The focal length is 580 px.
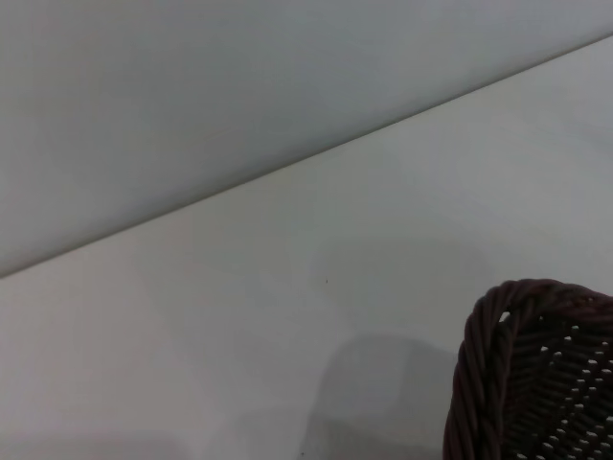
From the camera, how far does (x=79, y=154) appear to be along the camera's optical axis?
274 millimetres

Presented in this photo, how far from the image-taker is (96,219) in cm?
31.4

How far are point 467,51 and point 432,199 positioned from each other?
0.371 feet

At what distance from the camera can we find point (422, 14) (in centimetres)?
33.9

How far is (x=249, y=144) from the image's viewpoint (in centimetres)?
34.2

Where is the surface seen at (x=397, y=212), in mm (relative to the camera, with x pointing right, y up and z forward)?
(59, 12, 353)

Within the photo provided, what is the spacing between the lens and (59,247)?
314 millimetres

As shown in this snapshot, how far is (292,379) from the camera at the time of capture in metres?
0.293

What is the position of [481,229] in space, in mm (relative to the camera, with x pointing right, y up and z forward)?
(107, 2, 346)

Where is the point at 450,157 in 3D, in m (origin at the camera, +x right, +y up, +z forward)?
(0.099, 0.049, 0.383)

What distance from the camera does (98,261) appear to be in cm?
31.2

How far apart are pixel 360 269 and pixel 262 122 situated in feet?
0.330

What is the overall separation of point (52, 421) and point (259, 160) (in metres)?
0.182

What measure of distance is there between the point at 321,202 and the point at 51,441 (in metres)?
0.195

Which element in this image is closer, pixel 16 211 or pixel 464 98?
pixel 16 211

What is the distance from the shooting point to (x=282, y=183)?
366 millimetres

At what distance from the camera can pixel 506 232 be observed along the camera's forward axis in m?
0.346

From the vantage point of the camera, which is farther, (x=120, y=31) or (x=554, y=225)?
(x=554, y=225)

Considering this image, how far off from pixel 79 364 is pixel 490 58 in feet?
1.106

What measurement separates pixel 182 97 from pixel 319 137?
0.119m

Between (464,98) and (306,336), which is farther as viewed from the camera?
(464,98)
